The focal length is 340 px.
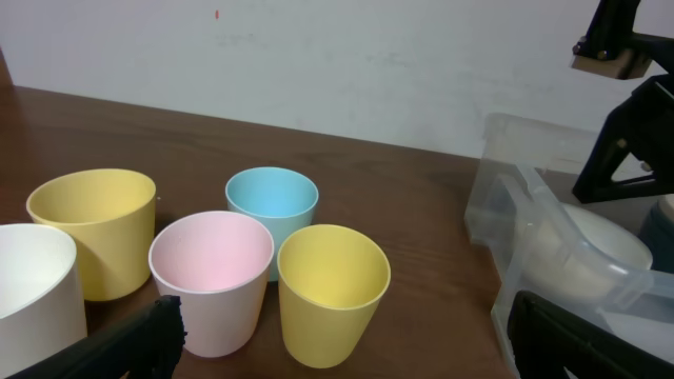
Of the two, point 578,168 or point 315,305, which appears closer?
point 315,305

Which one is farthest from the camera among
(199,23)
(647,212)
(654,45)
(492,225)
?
(199,23)

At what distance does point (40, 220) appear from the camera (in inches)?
8.78

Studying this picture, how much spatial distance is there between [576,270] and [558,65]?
0.450 m

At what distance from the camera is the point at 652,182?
0.217 m

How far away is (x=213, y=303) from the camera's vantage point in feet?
0.647

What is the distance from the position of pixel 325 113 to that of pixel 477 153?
0.282 m

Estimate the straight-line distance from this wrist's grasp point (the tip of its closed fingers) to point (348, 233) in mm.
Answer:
161

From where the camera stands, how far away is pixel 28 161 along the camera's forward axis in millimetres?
413

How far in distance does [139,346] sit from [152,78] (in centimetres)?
60.3

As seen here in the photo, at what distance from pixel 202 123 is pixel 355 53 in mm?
276

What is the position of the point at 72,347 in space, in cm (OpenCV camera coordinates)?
(-5.1, 3.0, 6.5)

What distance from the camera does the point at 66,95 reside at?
1.918ft

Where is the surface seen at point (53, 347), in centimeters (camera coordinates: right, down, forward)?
(-15.9, 8.8, 18.8)

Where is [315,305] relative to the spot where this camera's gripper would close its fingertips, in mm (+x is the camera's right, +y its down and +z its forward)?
(-13, 32, 100)

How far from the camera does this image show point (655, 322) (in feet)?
0.652

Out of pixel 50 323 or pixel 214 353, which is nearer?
pixel 50 323

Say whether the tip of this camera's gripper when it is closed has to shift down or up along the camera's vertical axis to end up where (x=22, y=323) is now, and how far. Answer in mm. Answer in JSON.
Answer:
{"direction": "down", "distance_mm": 32}

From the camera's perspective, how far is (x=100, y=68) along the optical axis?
0.563 meters

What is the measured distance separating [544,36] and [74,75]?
2.495 feet

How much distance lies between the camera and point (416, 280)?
34.6 cm

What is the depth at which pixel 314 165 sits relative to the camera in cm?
51.0

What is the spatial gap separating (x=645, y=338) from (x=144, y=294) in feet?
1.172

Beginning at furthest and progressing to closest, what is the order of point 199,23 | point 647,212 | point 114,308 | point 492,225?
point 199,23
point 647,212
point 492,225
point 114,308

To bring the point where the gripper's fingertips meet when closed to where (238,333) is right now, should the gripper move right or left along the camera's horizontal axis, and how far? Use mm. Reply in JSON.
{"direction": "left", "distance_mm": 68}

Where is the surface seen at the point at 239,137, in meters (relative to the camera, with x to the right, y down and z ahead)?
(-0.160, -0.085, 0.549)
